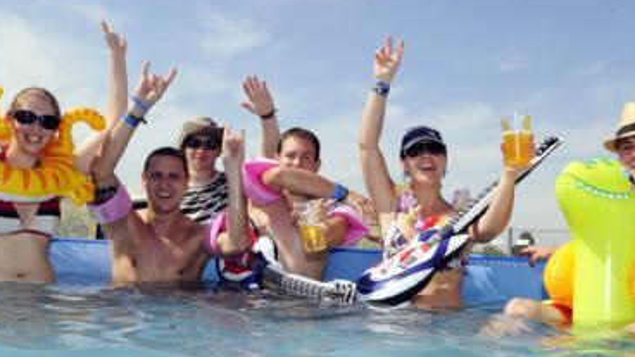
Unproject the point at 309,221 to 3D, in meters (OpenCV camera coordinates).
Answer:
(-0.06, 0.32, 5.26)

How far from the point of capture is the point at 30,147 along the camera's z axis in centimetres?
458

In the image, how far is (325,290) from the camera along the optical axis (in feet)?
15.2

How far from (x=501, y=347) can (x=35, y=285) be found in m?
3.00

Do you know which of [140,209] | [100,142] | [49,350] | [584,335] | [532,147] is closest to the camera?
[49,350]

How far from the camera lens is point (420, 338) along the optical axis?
3.21 metres

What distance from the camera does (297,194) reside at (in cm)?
482

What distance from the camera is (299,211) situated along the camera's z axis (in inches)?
212

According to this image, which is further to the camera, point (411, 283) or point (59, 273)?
point (59, 273)

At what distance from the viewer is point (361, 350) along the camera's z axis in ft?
9.30

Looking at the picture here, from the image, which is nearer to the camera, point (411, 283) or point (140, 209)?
point (411, 283)

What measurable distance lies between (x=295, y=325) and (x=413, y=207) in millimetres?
1622

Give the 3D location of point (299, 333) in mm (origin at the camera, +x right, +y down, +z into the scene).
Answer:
(-83, 711, 3301)

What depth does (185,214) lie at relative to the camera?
5672 millimetres

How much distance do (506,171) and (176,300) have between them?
2.10 meters

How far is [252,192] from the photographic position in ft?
15.7

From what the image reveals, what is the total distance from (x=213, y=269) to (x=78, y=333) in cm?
334

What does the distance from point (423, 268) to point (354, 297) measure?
1.72 feet

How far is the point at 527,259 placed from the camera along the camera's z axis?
18.5ft

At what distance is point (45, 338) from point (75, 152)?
2.27 metres

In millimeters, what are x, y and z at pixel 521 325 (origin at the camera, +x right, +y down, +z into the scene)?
(1049, 753, 3704)

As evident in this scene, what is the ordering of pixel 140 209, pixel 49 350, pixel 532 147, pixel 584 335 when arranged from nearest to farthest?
pixel 49 350, pixel 584 335, pixel 532 147, pixel 140 209

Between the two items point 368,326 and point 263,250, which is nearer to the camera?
point 368,326
